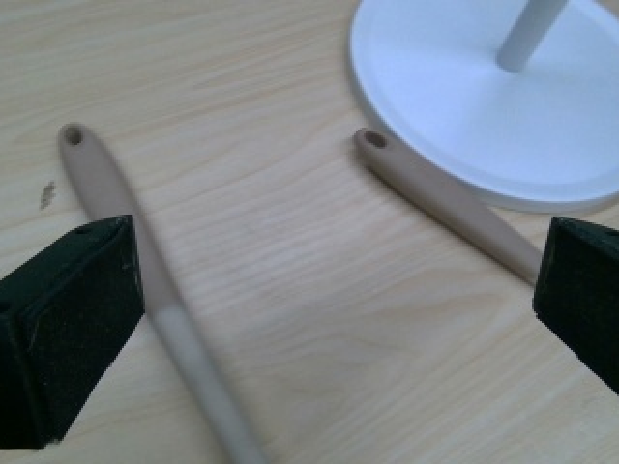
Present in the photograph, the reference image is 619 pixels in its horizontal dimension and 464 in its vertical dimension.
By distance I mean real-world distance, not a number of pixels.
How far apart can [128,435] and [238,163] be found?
0.460ft

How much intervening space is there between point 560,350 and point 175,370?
7.19 inches

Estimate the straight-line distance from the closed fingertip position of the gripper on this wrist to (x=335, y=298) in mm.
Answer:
98

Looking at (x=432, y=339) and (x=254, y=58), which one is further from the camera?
(x=254, y=58)

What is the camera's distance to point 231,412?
164mm

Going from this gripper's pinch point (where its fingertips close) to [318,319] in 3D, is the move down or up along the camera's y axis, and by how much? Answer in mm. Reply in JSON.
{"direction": "down", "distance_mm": 40}

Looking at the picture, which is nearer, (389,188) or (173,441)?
(173,441)

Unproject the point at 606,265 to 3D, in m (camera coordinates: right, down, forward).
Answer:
(0.054, 0.006, 0.076)

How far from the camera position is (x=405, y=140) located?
9.26 inches

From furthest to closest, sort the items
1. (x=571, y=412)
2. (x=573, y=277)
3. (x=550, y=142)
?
(x=550, y=142)
(x=571, y=412)
(x=573, y=277)

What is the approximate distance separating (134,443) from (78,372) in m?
0.120

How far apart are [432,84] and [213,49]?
0.455ft

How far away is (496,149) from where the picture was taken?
24.1 cm

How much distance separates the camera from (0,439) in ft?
0.206

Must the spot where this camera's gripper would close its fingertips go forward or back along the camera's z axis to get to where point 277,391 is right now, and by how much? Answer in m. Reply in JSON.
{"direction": "forward", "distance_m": 0.072}

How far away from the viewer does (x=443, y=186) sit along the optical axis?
0.724ft

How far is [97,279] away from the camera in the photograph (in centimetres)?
7.7

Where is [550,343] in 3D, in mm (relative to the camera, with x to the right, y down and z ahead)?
(118, 55, 205)

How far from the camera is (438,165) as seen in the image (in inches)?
9.09

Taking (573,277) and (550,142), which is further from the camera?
(550,142)

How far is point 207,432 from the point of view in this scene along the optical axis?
175mm

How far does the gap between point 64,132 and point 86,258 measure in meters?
0.173

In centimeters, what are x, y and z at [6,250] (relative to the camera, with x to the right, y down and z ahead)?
(-14.5, 0.9, 19.9)

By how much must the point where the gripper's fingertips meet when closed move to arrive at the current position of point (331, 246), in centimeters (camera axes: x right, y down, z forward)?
(0.2, 0.5, 10.4)

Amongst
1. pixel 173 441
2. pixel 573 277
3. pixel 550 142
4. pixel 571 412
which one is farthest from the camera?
pixel 550 142

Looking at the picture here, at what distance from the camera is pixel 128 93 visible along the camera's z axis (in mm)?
244

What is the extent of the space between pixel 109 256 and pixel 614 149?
0.283 metres
